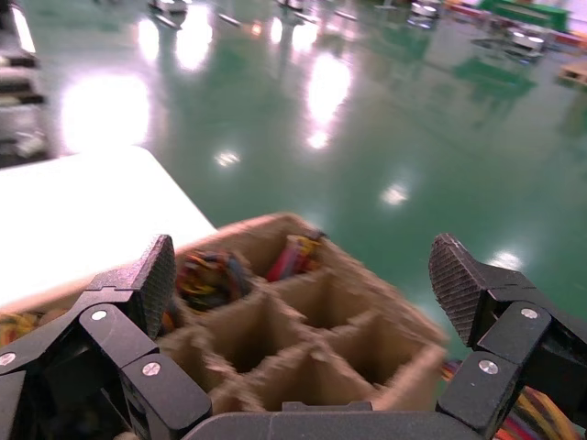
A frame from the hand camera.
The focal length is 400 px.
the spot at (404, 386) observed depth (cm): 36
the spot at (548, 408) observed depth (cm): 34
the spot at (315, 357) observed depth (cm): 40
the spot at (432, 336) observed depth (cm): 41
